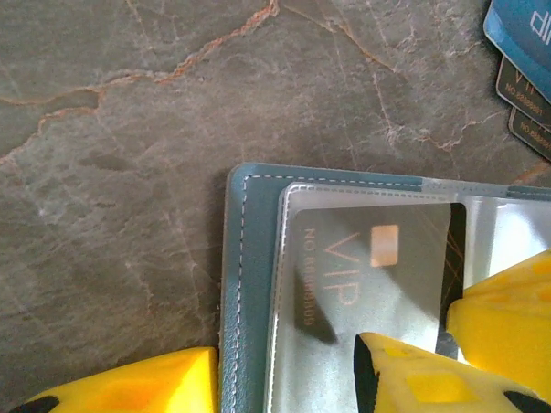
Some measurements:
- If y coordinates were measured upward from the bottom edge of the photo, which of the blue card at pixel 535,32 or the dark card at pixel 538,137 would have the larger y?
- The blue card
- Which way, left or right, is the wrong direction to pan the camera to centre the blue card at pixel 535,32?
- Left
- Measured horizontally, which side edge of the photo is a shorter distance from the blue card at pixel 535,32: left or right?
- Right
- In a NumPy image array indexed as img[row, col] with row 0 at the top, is the row index of the dark card at pixel 538,137 smaller than that of the blue card at pixel 535,32?
- No
- Fill the blank with left or right so the sentence is incorrect for the camera view: 'The gripper is not to the ___ of the dark card at pixel 538,137.'
- Left
